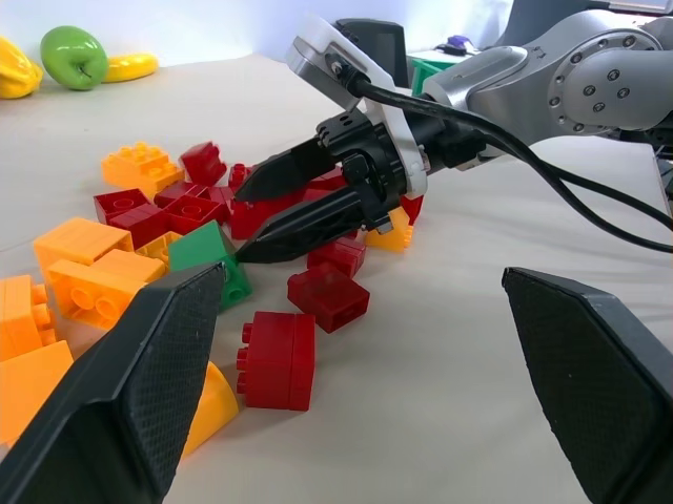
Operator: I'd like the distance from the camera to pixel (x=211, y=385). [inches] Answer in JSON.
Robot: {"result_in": 6.2}
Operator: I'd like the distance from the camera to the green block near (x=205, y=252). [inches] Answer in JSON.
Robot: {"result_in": 8.5}
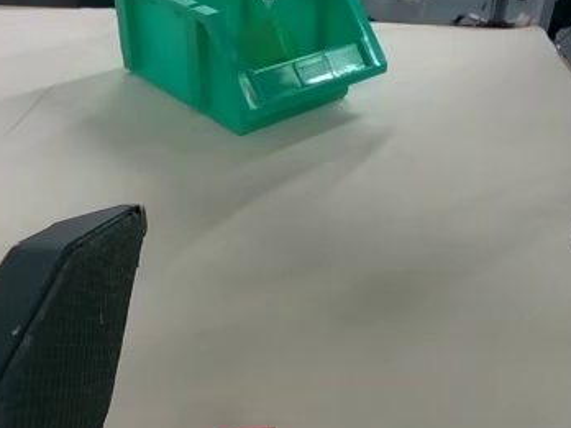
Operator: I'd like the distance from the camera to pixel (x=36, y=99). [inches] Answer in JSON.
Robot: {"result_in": 20.2}
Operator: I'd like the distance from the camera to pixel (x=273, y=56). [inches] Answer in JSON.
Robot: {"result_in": 22.4}
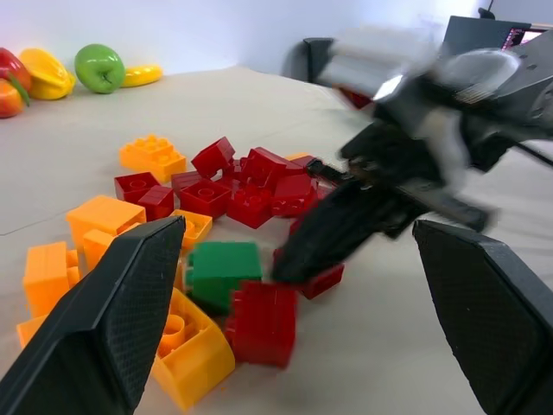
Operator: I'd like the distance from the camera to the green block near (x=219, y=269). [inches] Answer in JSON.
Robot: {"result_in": 7.5}
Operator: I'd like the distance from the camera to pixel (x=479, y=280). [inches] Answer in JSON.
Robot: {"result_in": 2.8}
